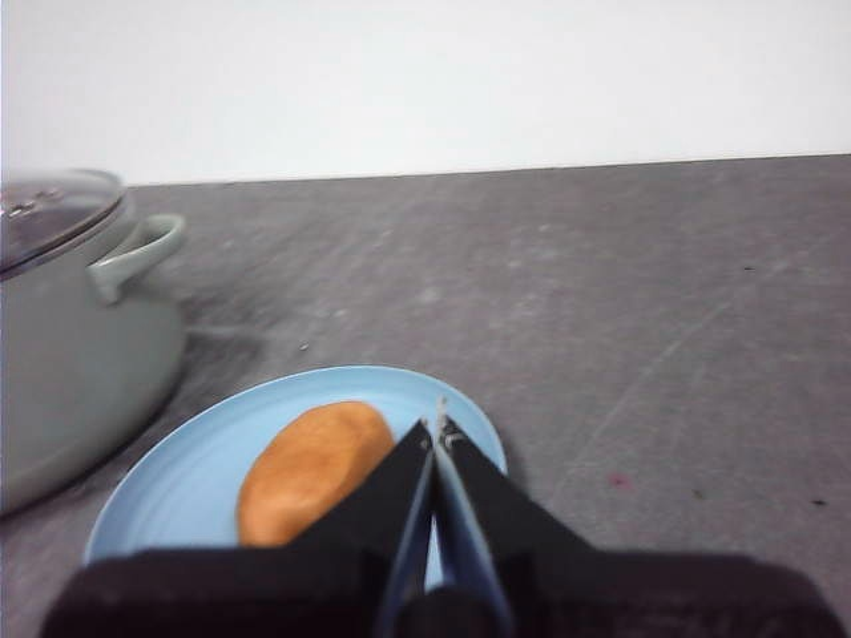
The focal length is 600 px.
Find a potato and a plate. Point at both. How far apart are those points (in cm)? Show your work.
Potato: pixel (313, 471), depth: about 25.8 cm
Plate: pixel (188, 480), depth: about 33.1 cm
Offset across the image: about 8.7 cm
Depth offset = 33.1 - 25.8 = 7.3 cm
Distance = sqrt(offset across the image^2 + depth offset^2) = sqrt(8.7^2 + 7.3^2) = 11.4 cm
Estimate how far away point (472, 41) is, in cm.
71.3
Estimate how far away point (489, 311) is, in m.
0.470
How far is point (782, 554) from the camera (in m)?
0.259
